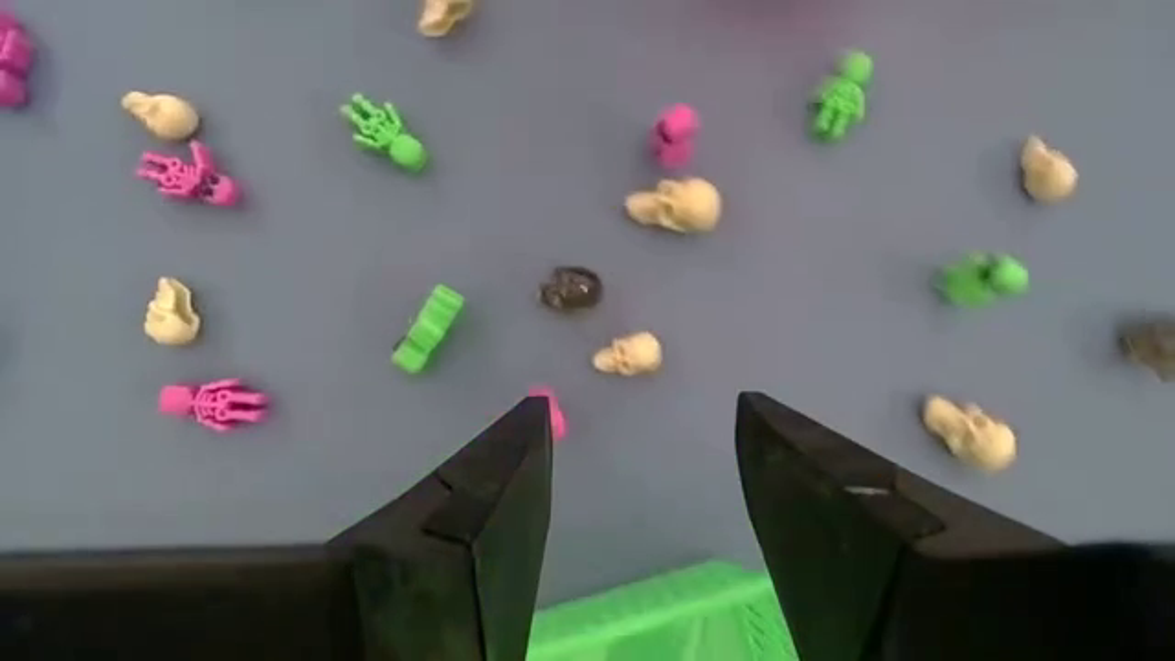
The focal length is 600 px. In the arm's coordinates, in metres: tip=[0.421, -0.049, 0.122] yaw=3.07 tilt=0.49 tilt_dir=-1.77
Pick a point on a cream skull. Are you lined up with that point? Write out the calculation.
Cream skull: pixel (680, 208)
Where the gripper would land: (590, 417)
Gap right in the image: about 0.031 m
Gap up in the image: about 0.076 m
Image right, in the arm's axes = (cos(yaw), sin(yaw)) = (cos(3.07), sin(3.07)) = (-0.997, 0.072)
Image up, in the arm's axes = (-sin(yaw), cos(yaw)) = (-0.072, -0.997)
Move = gap right * image right + gap up * image up = 0.031 * (-0.997, 0.072) + 0.076 * (-0.072, -0.997) = (-0.036, -0.074) m
New position = tip + move = (0.421, -0.049) + (-0.036, -0.074) = (0.385, -0.123) m
Distance to move = sqrt((-0.036)^2 + (-0.074)^2) = 0.082 m
Lined up (within 0.02 m)? 0.082 >= 0.02, so no
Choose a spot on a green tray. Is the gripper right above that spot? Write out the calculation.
Green tray: pixel (700, 614)
Where the gripper would land: (590, 417)
Gap right in the image: about 0.028 m
Gap up in the image: about -0.056 m
Image right, in the arm's axes = (cos(yaw), sin(yaw)) = (cos(3.07), sin(3.07)) = (-0.997, 0.072)
Image up, in the arm's axes = (-sin(yaw), cos(yaw)) = (-0.072, -0.997)
Move = gap right * image right + gap up * image up = 0.028 * (-0.997, 0.072) + (-0.056) * (-0.072, -0.997) = (-0.024, 0.058) m
New position = tip + move = (0.421, -0.049) + (-0.024, 0.058) = (0.397, 0.009) m
Distance to move = sqrt((-0.024)^2 + 0.058^2) = 0.063 m
Lined up (within 0.02 m)? 0.063 >= 0.02, so no
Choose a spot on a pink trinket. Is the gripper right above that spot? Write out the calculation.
Pink trinket: pixel (223, 403)
Where the gripper would land: (590, 417)
Gap right in the image: about -0.134 m
Gap up in the image: about 0.004 m
Image right, in the arm's axes = (cos(yaw), sin(yaw)) = (cos(3.07), sin(3.07)) = (-0.997, 0.072)
Image up, in the arm's axes = (-sin(yaw), cos(yaw)) = (-0.072, -0.997)
Move = gap right * image right + gap up * image up = -0.134 * (-0.997, 0.072) + 0.004 * (-0.072, -0.997) = (0.133, -0.014) m
New position = tip + move = (0.421, -0.049) + (0.133, -0.014) = (0.554, -0.063) m
Distance to move = sqrt(0.133^2 + (-0.014)^2) = 0.134 m
Lined up (within 0.02 m)? 0.134 >= 0.02, so no
